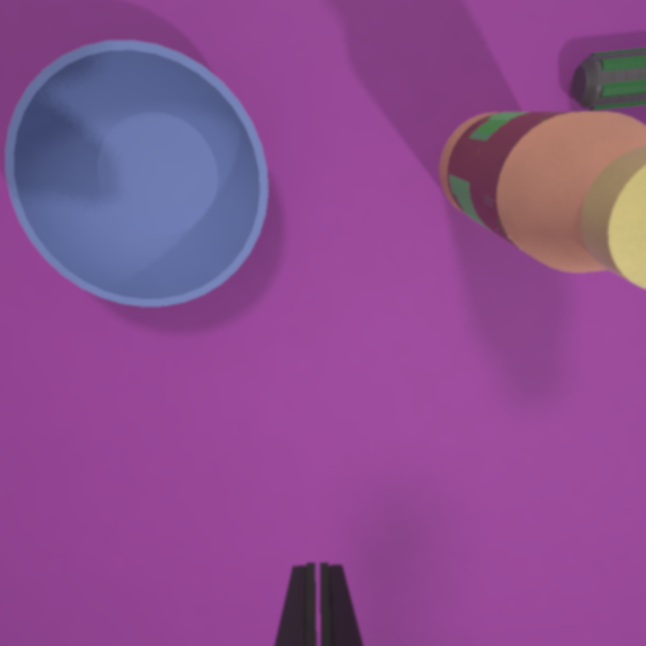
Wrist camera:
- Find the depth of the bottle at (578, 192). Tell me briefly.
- Roughly 135 millimetres.
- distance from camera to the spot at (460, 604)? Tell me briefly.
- Somewhere near 327 millimetres.
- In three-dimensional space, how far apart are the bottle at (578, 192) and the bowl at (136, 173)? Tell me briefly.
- Roughly 174 millimetres in a straight line.
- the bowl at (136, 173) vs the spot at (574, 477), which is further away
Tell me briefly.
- The spot at (574, 477), it's more distant.
